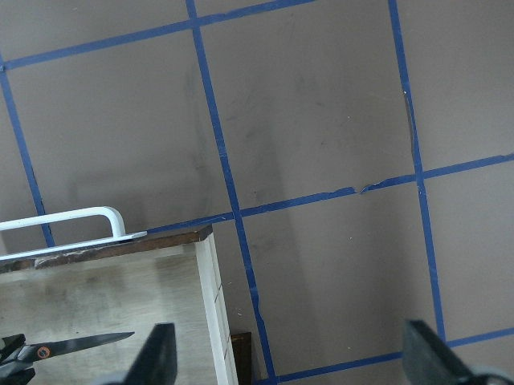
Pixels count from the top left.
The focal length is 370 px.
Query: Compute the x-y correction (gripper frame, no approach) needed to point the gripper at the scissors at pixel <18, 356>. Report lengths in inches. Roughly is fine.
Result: left 9, then down 4
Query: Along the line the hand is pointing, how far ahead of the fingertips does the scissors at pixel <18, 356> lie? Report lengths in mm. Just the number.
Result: 159
